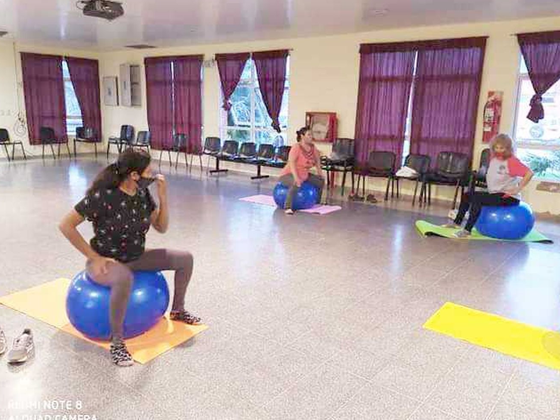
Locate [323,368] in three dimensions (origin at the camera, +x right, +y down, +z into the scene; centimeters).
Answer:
(23, 83, 248)

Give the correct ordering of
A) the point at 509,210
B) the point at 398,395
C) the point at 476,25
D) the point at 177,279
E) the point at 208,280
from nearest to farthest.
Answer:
the point at 398,395
the point at 177,279
the point at 208,280
the point at 509,210
the point at 476,25

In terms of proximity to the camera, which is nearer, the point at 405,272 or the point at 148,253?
the point at 148,253

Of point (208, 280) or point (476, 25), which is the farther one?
point (476, 25)

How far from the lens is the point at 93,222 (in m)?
2.40

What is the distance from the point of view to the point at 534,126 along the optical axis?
6.49 meters

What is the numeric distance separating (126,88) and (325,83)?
5.45m

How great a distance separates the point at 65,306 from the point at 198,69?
7.74 m

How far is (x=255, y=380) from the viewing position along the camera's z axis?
2.35 metres

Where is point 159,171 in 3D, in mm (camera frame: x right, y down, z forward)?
(-2440, -772, 9578)

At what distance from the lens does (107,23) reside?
750 cm

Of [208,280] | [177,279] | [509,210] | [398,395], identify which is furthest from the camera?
[509,210]

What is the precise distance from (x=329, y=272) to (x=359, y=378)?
158 centimetres

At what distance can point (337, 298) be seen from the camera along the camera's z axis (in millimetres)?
3411

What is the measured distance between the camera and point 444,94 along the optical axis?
6.95 metres

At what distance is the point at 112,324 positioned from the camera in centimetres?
246

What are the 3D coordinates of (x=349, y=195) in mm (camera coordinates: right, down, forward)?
(1070, -220, 7332)

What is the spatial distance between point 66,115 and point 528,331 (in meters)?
11.3

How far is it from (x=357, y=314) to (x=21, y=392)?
197 cm

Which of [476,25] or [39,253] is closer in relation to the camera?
[39,253]

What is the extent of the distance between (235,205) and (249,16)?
104 inches

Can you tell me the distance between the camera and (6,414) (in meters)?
2.05

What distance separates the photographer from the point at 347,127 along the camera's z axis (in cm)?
810
